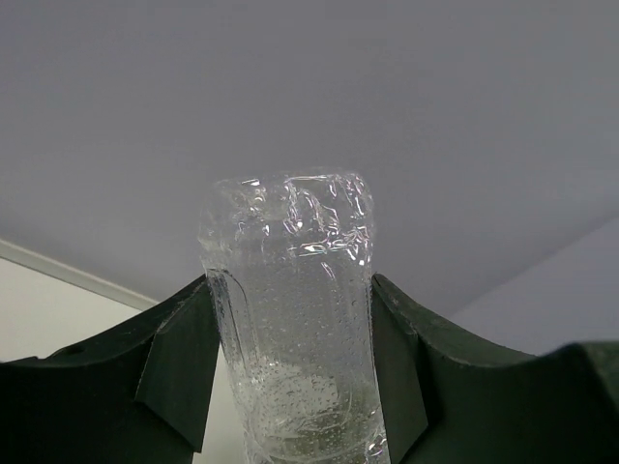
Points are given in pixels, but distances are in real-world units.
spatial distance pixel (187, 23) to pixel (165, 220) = 33 centimetres.
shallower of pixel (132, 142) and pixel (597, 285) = Pixel (132, 142).
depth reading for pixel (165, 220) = 67 centimetres.
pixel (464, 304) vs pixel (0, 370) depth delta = 92 centimetres.
